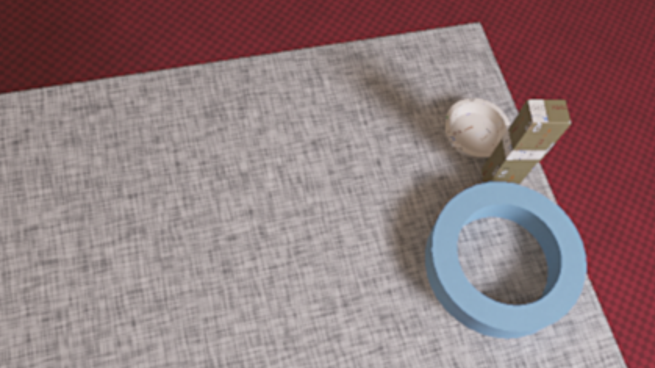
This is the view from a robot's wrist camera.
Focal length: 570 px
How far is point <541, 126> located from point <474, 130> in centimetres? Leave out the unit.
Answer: 10
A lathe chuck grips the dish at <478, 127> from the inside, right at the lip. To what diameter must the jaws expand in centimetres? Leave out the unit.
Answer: 5
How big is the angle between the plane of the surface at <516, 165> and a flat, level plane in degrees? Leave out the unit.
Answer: 90
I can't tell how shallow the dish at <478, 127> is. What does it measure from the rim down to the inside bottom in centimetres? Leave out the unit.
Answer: 1
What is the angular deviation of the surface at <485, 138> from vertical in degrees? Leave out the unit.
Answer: 90
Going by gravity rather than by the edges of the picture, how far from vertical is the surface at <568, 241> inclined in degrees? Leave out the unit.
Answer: 89
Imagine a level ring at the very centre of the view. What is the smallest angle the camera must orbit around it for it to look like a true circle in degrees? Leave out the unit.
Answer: 27
